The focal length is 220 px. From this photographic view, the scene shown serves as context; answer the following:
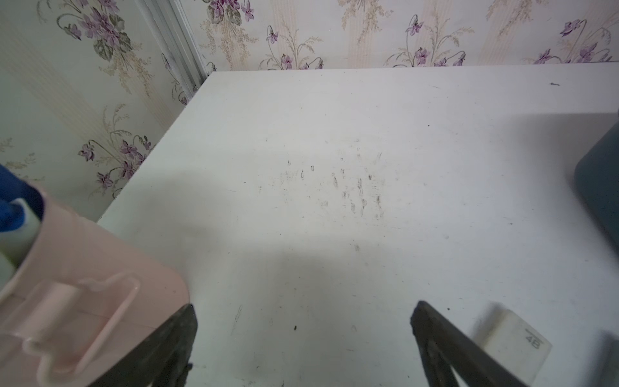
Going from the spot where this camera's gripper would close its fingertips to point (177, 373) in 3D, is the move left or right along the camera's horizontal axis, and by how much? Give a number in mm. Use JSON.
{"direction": "left", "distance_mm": 48}

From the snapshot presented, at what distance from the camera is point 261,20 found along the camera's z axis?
367mm

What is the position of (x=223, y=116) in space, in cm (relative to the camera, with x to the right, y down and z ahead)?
(-12.3, -10.3, 32.4)

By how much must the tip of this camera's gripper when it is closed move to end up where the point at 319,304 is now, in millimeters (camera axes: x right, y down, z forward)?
(10, 31, 71)

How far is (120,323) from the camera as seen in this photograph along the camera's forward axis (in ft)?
0.37

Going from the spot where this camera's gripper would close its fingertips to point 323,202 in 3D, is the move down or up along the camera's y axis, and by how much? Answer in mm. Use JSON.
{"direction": "up", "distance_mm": 40}

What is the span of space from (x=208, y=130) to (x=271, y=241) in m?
0.20

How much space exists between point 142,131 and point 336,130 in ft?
1.03

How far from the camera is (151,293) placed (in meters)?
0.14

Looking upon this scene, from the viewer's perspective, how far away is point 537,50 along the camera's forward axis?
34.2cm

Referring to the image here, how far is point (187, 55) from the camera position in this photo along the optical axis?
0.41 metres

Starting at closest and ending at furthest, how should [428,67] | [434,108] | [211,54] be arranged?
1. [434,108]
2. [428,67]
3. [211,54]

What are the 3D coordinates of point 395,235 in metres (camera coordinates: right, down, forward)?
(0.079, 0.037, 0.192)

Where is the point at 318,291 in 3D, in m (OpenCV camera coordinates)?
(0.010, 0.074, 0.172)

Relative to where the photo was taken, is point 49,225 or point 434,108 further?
point 434,108

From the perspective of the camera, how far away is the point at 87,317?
0.10 metres

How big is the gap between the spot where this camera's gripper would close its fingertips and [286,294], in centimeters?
8.4

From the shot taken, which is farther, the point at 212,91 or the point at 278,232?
the point at 212,91

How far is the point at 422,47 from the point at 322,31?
168mm

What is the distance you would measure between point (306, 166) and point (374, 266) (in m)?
0.12

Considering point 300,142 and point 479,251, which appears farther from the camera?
point 300,142

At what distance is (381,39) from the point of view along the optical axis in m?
0.36

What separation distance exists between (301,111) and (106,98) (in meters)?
0.27

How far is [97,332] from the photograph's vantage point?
0.10m

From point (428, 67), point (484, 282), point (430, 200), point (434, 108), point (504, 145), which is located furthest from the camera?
point (428, 67)

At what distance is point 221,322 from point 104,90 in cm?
33.5

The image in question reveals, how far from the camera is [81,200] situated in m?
0.28
